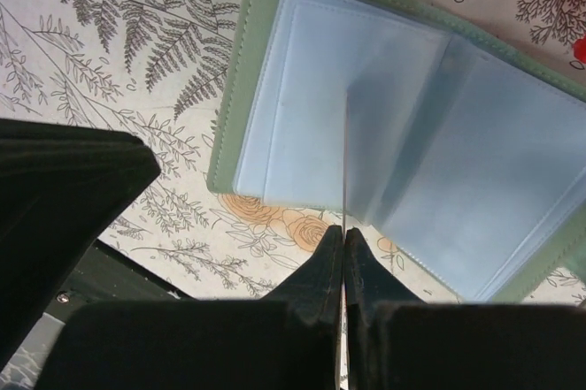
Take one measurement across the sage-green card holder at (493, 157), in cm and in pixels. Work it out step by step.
True span: about 9.5 cm
Opposite edges: (395, 241), (485, 33)
Span in pixels = sqrt((485 - 395)^2 + (241 - 33)^2) = 227 px
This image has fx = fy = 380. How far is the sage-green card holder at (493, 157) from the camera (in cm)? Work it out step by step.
Distance = focal length * true span / span in pixels = 380 * 9.5 / 227 = 15.9 cm
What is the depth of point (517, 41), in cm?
14.2
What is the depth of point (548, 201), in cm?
14.2
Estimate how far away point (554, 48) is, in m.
0.140
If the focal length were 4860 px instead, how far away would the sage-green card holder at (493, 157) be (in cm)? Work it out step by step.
Distance = focal length * true span / span in pixels = 4860 * 9.5 / 227 = 203.4 cm
